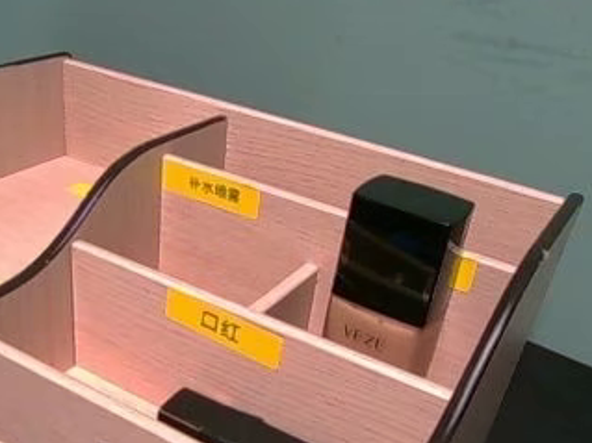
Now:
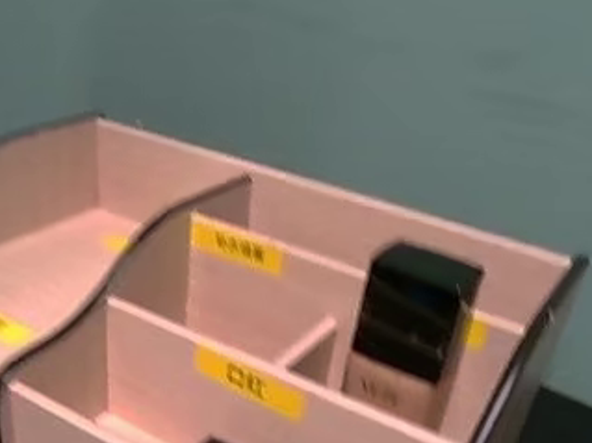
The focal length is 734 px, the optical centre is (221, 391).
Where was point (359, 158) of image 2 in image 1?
[340, 104]
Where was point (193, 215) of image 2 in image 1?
[165, 157]
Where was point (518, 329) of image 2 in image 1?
[509, 268]
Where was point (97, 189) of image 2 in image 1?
[65, 135]
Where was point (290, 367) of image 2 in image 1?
[268, 312]
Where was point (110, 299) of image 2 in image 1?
[75, 242]
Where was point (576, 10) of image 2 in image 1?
out of view
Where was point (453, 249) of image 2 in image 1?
[440, 187]
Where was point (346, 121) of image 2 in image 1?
[327, 64]
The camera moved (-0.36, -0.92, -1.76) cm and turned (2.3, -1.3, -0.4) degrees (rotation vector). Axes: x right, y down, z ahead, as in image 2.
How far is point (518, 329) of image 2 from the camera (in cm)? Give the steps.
In image 1: (509, 268)
Lens distortion: small
Corrected for the turn = (509, 268) rotated by (-2.3, 1.3, 0.4) degrees = (527, 299)
Parallax in y = 299 - 329 = -30 px
Pixels from centre = 299 - 391 = -92 px
Depth = (focal length * move down - pixels from centre * move ahead) / parallax = (734 * (-0.92) - (-92) * (-1.76)) / (-30) = (-675.28 - 161.92) / (-30) = -837.2 / (-30) = 27.9 cm
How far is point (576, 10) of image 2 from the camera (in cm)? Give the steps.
In image 1: out of view, so can't triangulate
Depth: about 39.1 cm
